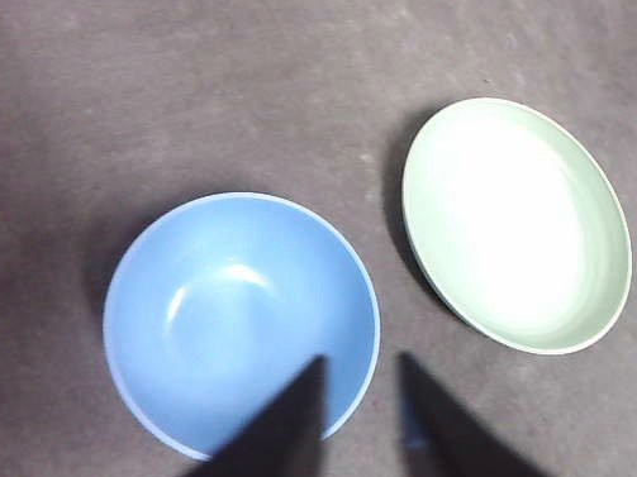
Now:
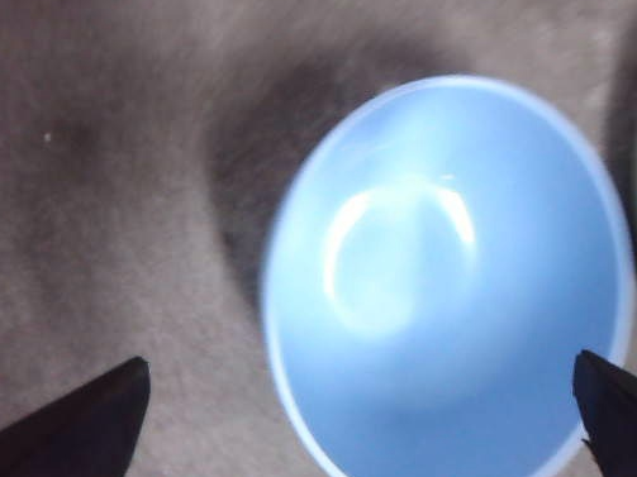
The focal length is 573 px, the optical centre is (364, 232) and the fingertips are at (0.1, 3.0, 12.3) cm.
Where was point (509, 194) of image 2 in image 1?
[295, 263]
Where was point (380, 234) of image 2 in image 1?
[206, 307]
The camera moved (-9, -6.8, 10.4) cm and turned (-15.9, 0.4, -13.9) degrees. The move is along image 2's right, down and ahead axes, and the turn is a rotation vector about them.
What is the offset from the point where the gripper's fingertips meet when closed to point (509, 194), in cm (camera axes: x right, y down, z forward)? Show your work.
In image 1: (295, 263)
Lens distortion: small
Corrected for the turn = (295, 263) rotated by (15.9, -0.4, 13.9) degrees = (303, 85)
Shift in x = 303 − 509 = -206 px
Pixels from centre = 303 − 364 = -61 px
Depth = (focal length × move right − pixels from centre × move ahead) ÷ shift = (573 × (-9) − (-61) × 10.4) ÷ (-206) = (-5157 − (-634.4)) ÷ (-206) = -4522.6 ÷ (-206) = 22.0 cm
Right of the camera = (x − centre x) × depth ÷ focal length = (509 − 364) × 22.0 ÷ 573 = 5.6 cm
Down from the camera = (y − centre y) × depth ÷ focal length = (194 − 232) × 22.0 ÷ 573 = -1.5 cm
Offset = (right, down, depth) − fingertips = (5.6, -1.5, 22.0) − (0.1, 3.0, 12.3) = (5.5, -4.5, 9.7) cm
Is that point where the fingertips would close? no
